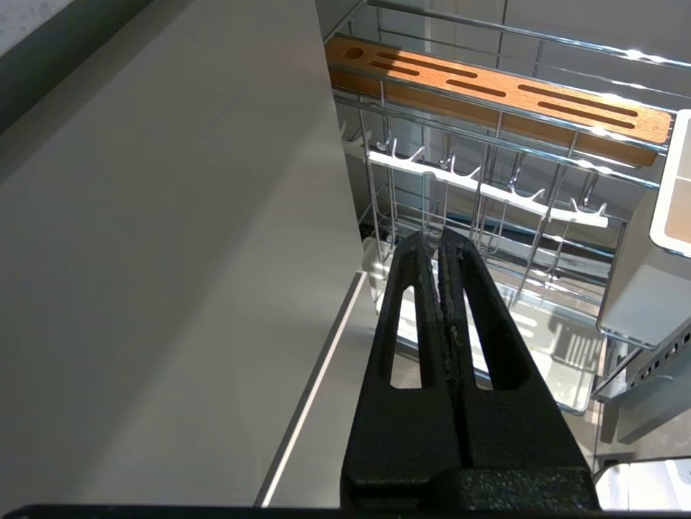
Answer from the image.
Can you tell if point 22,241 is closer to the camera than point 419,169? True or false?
True

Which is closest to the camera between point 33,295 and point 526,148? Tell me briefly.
Point 33,295 is the nearer one.

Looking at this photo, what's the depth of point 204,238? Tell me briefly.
Estimated at 247 mm.

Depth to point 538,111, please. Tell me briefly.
Roughly 419 mm from the viewpoint.

